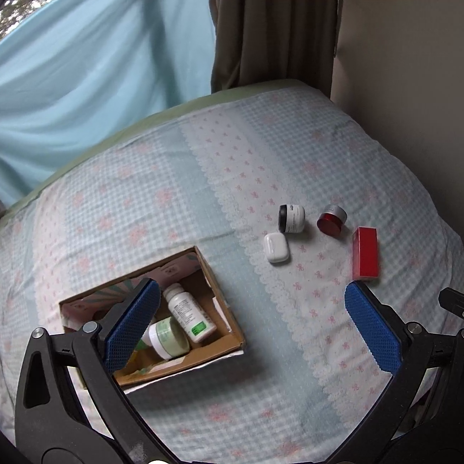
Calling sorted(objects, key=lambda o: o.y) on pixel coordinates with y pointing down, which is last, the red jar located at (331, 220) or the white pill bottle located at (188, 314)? the white pill bottle
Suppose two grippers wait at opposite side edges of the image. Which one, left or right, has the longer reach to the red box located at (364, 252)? left
